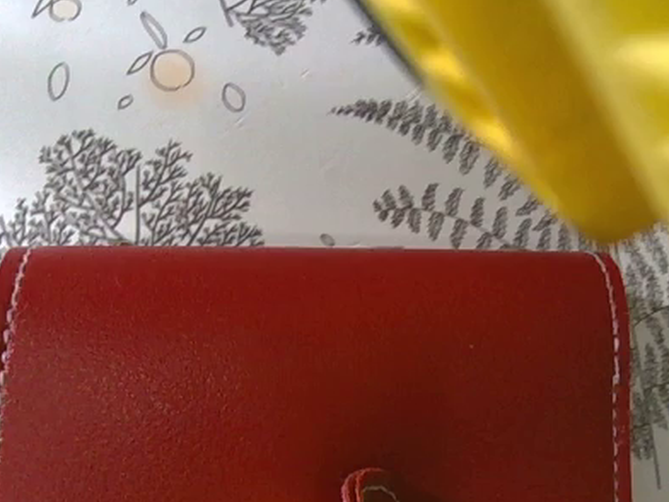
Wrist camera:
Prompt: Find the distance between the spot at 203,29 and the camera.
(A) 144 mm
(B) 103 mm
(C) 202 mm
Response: A

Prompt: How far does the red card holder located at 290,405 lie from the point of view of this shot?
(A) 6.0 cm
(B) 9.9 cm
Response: B

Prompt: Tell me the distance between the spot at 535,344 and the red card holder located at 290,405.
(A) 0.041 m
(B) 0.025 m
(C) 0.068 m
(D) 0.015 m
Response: A

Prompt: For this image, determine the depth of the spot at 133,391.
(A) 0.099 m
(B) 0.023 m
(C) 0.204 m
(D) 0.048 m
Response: A

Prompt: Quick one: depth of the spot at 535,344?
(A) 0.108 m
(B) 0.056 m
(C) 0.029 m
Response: A

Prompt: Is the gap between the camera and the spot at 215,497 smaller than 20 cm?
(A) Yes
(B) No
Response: A

